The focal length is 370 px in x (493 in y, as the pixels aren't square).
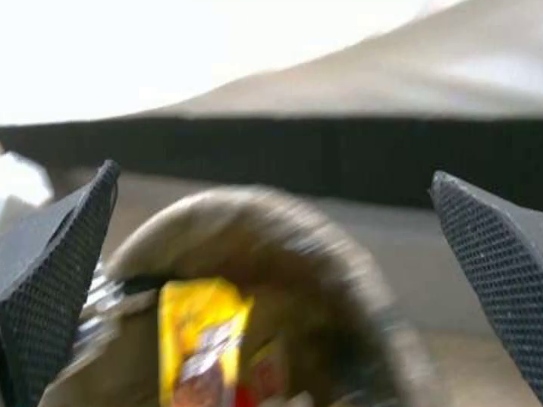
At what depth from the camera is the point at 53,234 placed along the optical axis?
86mm

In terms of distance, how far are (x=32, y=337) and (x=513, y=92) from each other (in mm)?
447

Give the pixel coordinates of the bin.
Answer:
(277, 220)

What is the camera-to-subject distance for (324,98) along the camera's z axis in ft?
1.378

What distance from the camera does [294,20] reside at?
0.337 m

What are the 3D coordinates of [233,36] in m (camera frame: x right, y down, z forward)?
(-0.038, -0.123, 0.360)

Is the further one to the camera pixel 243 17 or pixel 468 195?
pixel 243 17

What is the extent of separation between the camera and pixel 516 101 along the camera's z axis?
396mm

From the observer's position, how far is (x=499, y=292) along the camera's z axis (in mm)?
99

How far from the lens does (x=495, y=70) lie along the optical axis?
385 mm

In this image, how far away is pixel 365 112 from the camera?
1.383 ft

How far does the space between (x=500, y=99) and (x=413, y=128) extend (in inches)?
3.42

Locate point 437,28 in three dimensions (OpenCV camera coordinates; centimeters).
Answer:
(15.7, -12.5, 35.8)

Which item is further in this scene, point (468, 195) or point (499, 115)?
point (499, 115)

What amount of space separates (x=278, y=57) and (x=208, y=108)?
11.4cm

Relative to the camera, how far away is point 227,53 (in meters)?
0.372

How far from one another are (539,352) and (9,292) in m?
0.113
